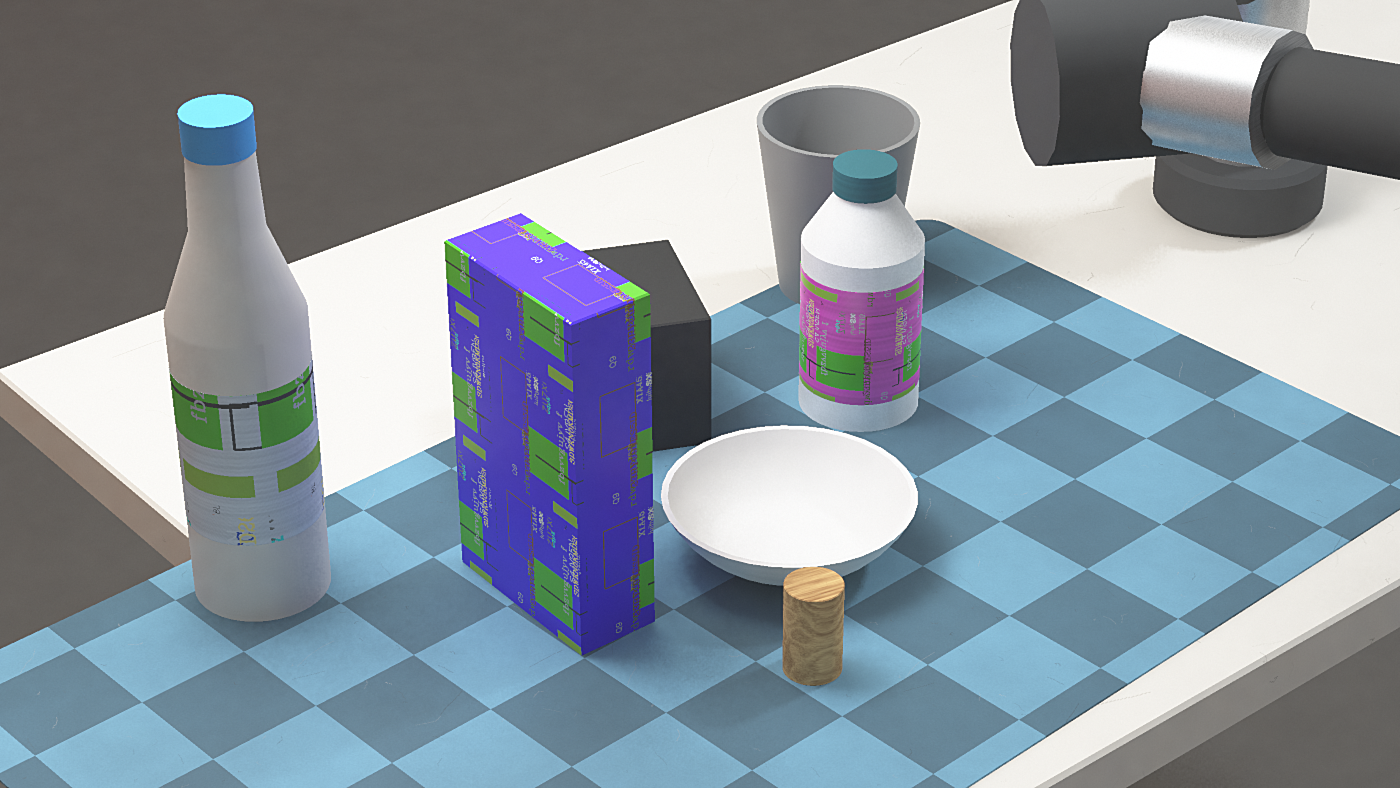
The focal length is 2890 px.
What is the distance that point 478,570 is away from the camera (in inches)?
50.47

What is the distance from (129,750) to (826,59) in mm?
2543

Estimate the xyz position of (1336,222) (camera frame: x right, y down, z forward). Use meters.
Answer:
(0.345, -0.093, 1.566)

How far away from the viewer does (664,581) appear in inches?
50.38

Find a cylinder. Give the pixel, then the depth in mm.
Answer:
(813,625), 1198 mm

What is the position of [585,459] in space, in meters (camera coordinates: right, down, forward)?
(-0.047, 0.027, 1.184)

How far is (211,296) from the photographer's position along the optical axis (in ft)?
3.868

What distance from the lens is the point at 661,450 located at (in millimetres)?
1371

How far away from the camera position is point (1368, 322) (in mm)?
1474

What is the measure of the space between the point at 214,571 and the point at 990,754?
1.124ft

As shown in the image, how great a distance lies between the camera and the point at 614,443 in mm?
1190

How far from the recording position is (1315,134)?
1.081m

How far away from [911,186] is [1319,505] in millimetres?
362

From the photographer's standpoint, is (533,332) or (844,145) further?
(844,145)

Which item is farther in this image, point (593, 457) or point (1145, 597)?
point (1145, 597)

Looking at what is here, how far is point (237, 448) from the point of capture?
1208 millimetres

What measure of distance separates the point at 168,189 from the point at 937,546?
85.69 inches

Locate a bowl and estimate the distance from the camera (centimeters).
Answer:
[788,501], 132.5 centimeters

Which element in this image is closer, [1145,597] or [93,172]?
[1145,597]
